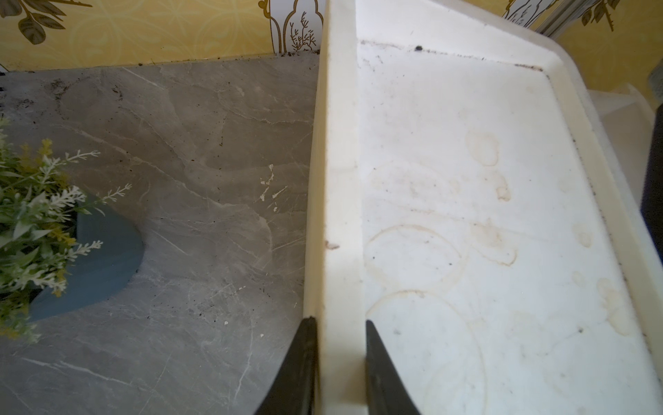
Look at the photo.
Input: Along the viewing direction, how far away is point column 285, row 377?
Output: 6.6cm or so.
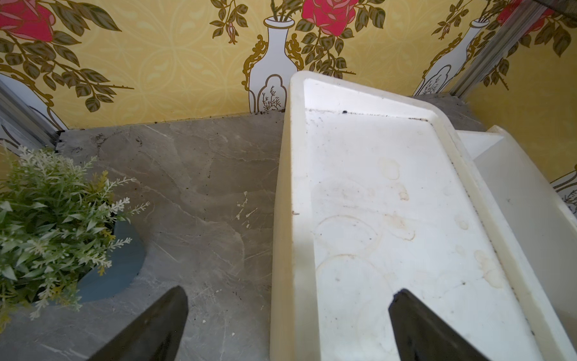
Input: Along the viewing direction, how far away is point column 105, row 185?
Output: 25.8cm or so.
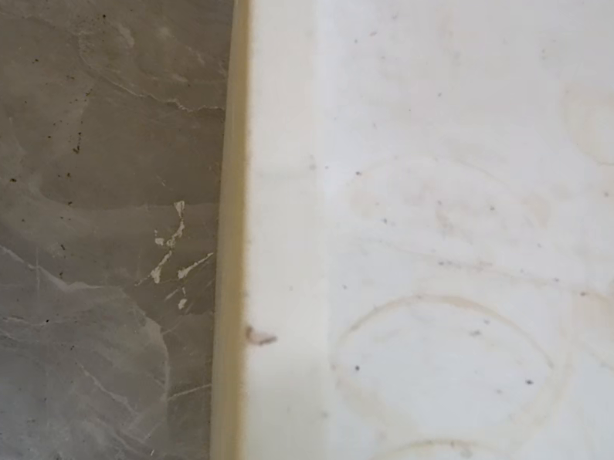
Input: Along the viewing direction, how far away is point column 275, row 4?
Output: 11.0cm or so.
